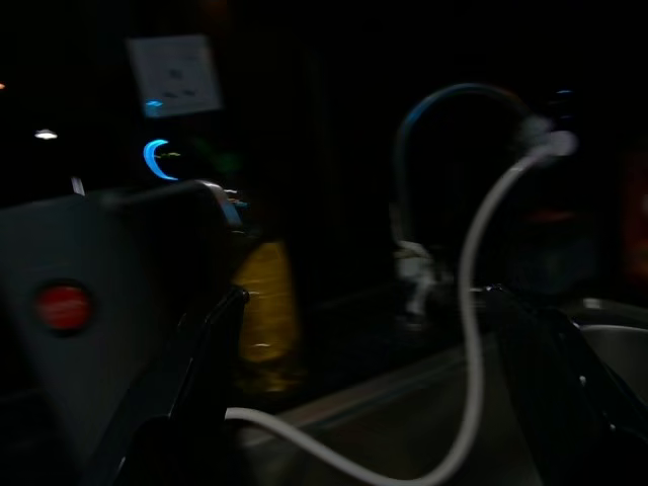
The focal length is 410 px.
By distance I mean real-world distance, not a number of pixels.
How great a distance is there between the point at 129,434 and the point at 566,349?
0.244 feet

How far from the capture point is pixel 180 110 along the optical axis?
0.442 meters

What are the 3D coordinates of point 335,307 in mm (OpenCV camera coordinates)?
(11, 83, 544)

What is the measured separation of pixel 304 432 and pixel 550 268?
41.2 centimetres

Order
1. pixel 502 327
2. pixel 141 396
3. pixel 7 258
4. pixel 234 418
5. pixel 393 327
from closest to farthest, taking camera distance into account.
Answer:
pixel 141 396 < pixel 502 327 < pixel 7 258 < pixel 234 418 < pixel 393 327

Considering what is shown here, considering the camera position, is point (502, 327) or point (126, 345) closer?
point (502, 327)

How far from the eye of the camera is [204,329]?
0.080 meters

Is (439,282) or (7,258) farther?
(439,282)

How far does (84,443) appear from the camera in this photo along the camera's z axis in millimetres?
338

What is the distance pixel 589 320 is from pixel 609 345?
0.038 metres

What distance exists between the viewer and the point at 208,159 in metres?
0.402

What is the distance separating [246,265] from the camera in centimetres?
44.2

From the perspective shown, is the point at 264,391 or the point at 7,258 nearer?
the point at 7,258

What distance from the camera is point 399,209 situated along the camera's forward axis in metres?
0.508

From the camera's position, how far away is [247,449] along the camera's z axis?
39.7cm

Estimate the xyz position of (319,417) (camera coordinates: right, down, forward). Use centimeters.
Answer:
(-0.8, 18.2, 43.1)

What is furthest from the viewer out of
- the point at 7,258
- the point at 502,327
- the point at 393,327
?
the point at 393,327

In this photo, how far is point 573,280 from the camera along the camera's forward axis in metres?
0.602

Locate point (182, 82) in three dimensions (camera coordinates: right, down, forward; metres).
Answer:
(-0.155, -0.175, 0.438)

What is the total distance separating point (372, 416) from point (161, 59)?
1.456 ft

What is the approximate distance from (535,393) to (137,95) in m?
0.459

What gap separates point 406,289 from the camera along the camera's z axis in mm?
514

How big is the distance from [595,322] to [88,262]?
0.585 m
